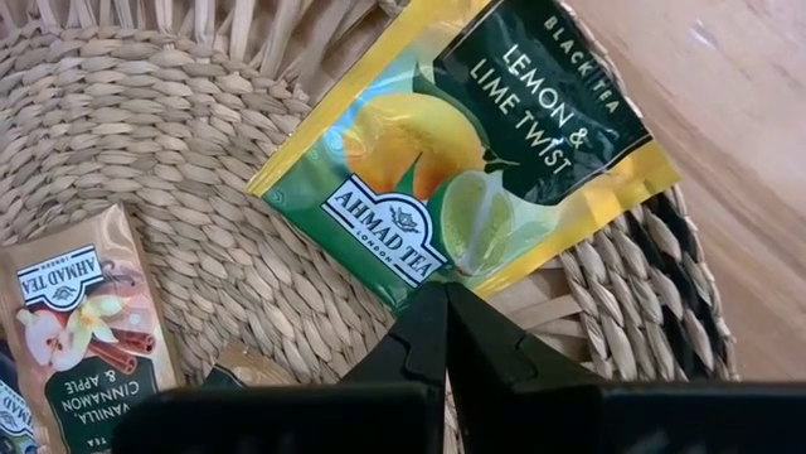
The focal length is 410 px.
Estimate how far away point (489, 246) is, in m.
0.10
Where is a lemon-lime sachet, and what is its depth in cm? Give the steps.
Location: (471, 151)
Edges: (321, 244), (594, 56)
Size in the image = √((594 − 321)² + (244 − 56)²) = 331 px
Actual size ≈ 7.5 cm
Distance = focal length × actual size / size in the image = 410 × 7.5 / 331 = 9.3 cm
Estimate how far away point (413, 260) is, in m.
0.10
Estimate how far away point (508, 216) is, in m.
0.09
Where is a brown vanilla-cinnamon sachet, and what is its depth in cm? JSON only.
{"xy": [79, 308], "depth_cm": 13.3}
